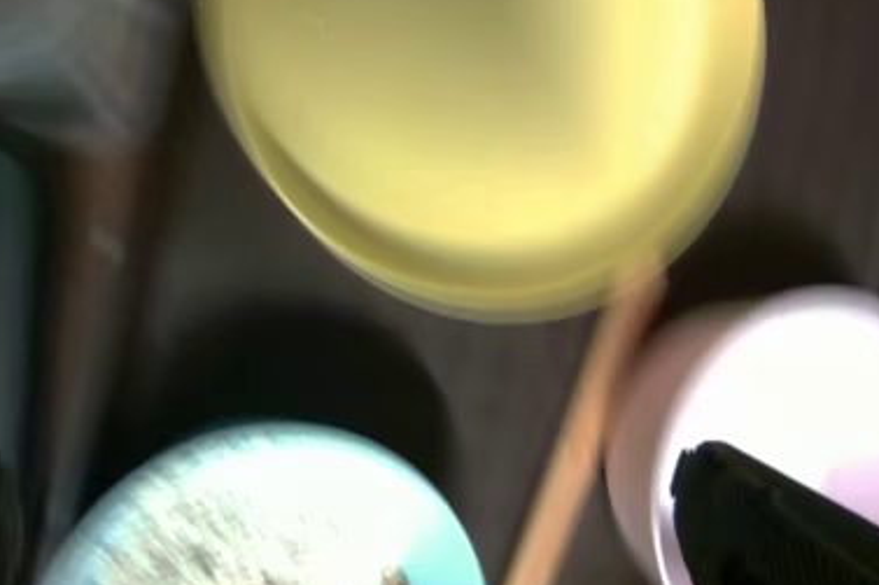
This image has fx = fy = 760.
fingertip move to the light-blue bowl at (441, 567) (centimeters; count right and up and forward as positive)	(+3.4, -14.3, +10.4)
